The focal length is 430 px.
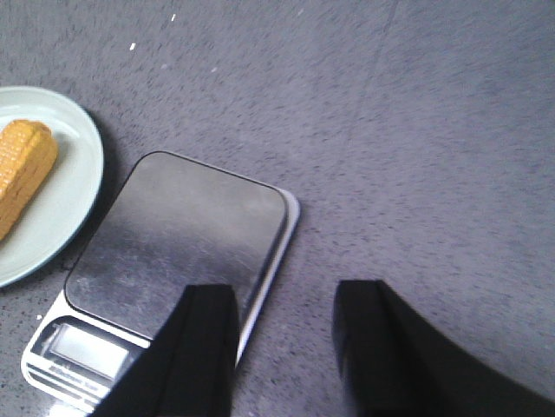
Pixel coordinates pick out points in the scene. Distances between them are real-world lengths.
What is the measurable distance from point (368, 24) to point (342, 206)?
22.1cm

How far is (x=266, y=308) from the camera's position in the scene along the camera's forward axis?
1.116 feet

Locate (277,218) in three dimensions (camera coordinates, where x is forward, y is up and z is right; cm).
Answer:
(33.4, -1.6, 0.3)

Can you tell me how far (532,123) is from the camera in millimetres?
410

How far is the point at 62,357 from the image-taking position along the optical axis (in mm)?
310

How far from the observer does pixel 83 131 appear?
0.40 metres

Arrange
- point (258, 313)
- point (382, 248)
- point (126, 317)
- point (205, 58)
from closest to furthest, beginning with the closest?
point (126, 317)
point (258, 313)
point (382, 248)
point (205, 58)

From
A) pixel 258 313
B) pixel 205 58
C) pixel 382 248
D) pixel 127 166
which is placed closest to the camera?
pixel 258 313

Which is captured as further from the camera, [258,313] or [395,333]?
[258,313]

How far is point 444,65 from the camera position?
17.47 inches

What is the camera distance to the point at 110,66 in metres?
0.46

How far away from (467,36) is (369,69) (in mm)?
116

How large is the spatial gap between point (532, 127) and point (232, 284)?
31.9cm

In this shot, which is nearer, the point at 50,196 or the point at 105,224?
the point at 105,224

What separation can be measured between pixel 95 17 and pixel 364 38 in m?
0.30

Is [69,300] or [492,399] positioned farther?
[69,300]

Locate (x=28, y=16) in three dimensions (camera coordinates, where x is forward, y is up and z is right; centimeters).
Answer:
(49.0, 20.7, -28.1)

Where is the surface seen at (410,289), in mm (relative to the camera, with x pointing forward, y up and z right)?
(345, -73, 109)

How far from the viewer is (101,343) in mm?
312

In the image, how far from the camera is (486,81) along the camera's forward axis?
1.424 ft

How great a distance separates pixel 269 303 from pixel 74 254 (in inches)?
6.65

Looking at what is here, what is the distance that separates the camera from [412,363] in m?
0.10

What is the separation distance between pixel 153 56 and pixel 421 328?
434mm
